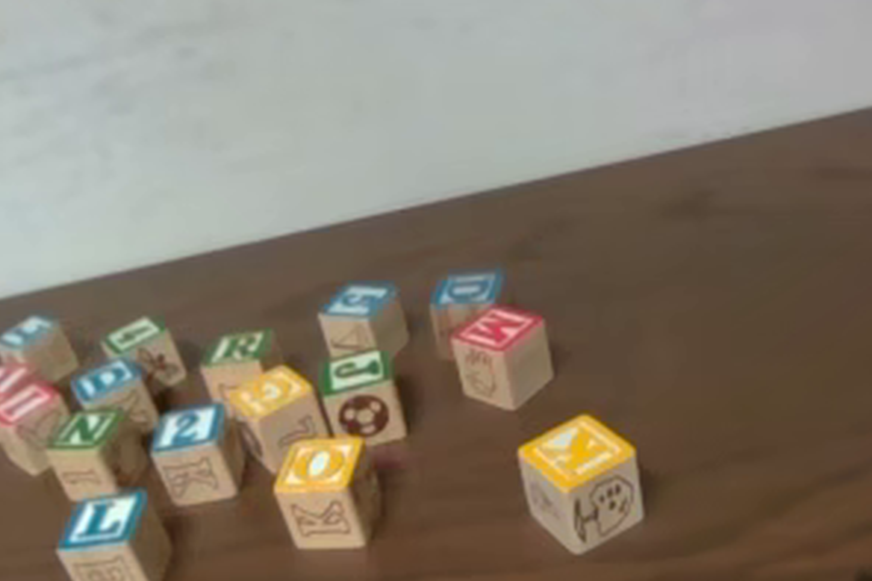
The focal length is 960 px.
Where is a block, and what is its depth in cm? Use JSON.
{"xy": [578, 470], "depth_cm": 32.2}
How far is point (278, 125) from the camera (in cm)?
59.6
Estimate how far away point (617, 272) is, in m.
0.485
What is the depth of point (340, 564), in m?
0.358
